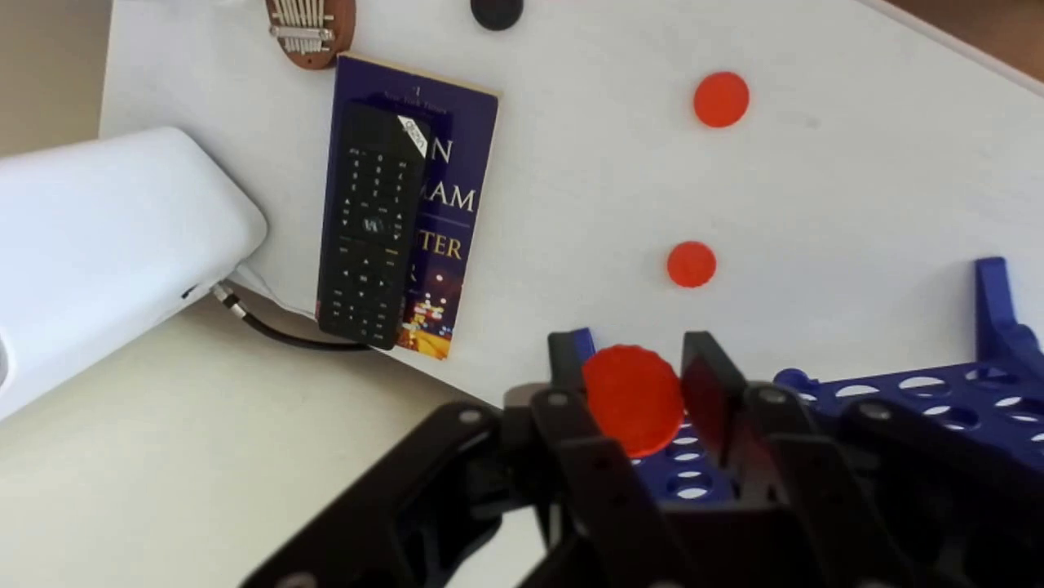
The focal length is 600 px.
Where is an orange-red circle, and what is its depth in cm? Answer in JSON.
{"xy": [632, 382], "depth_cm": 16.5}
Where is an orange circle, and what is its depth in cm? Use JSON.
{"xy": [723, 92], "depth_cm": 35.5}
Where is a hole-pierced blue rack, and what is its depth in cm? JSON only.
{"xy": [980, 397], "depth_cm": 30.9}
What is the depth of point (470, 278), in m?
0.430
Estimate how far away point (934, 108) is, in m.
0.340
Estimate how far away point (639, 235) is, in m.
0.397
